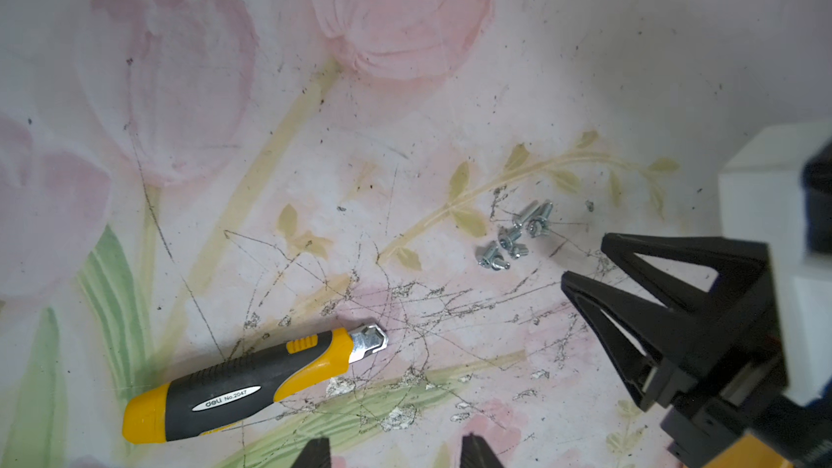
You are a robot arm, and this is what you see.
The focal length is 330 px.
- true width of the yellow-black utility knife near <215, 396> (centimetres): 3
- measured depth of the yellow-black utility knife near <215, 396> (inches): 8
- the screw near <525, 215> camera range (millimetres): 240
